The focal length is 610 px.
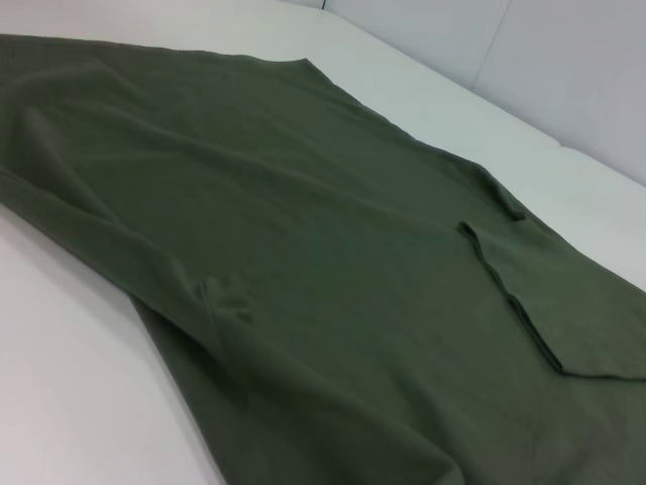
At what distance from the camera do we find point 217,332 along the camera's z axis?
0.33 m

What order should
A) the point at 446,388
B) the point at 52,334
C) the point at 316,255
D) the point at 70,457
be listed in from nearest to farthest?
1. the point at 70,457
2. the point at 52,334
3. the point at 446,388
4. the point at 316,255

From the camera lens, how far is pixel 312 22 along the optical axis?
3.582 ft

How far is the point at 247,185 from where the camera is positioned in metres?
0.49

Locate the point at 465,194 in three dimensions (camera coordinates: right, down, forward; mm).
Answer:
(149, -52, 611)

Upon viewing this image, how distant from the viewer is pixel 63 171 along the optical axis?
1.367ft

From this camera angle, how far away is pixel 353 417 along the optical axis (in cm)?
31.5

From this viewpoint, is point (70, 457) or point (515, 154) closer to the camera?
point (70, 457)

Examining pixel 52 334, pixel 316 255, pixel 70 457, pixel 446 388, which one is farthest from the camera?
pixel 316 255

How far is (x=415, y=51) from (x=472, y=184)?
1.846 feet

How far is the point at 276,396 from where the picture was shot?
1.023ft

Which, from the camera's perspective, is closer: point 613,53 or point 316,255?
point 316,255

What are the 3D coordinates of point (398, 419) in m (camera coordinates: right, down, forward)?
(0.044, 0.092, 0.327)

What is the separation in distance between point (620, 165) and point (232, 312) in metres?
0.74

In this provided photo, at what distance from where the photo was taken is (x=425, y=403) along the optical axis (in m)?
0.34

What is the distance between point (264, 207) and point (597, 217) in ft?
1.37

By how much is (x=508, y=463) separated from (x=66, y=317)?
0.782 feet

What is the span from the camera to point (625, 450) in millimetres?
363

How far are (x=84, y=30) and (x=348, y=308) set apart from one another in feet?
1.57

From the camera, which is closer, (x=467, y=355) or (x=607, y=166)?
(x=467, y=355)

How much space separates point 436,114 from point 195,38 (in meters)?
0.34

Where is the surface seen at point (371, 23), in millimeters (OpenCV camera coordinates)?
(107, -423, 1173)

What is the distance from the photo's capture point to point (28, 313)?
0.30m
